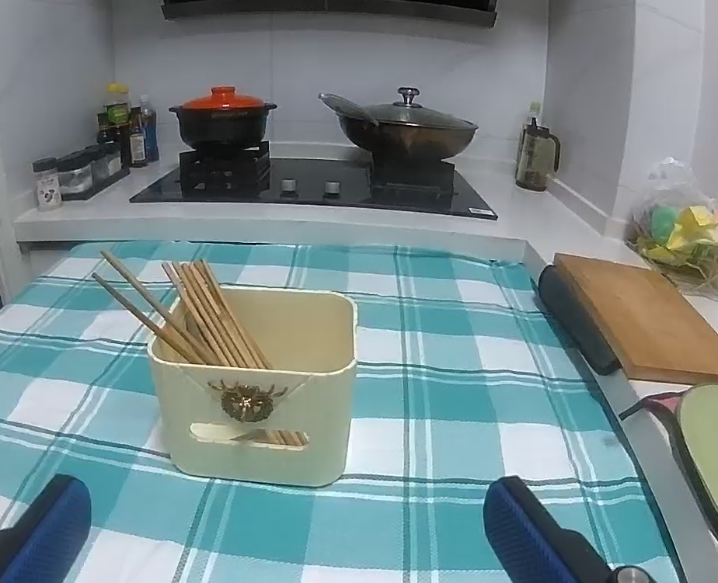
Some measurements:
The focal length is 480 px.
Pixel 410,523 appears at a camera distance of 36 centimetres.
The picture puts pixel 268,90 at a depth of 126 centimetres.
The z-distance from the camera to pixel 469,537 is 35 centimetres.
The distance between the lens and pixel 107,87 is 114 centimetres.
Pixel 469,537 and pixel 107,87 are 138 centimetres apart.
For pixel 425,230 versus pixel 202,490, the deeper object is pixel 425,230.
